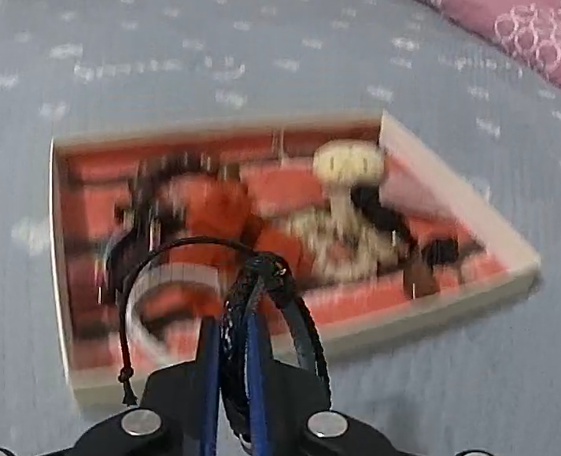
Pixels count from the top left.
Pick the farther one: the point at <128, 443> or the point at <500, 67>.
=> The point at <500, 67>.
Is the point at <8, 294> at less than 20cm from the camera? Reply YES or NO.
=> NO.
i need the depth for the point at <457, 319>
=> 31.8cm.
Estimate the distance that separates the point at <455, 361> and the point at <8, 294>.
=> 29.6cm.
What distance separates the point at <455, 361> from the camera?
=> 29.5cm.
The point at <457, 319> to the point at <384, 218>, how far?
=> 8.8cm.
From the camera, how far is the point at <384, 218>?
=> 33.8cm.
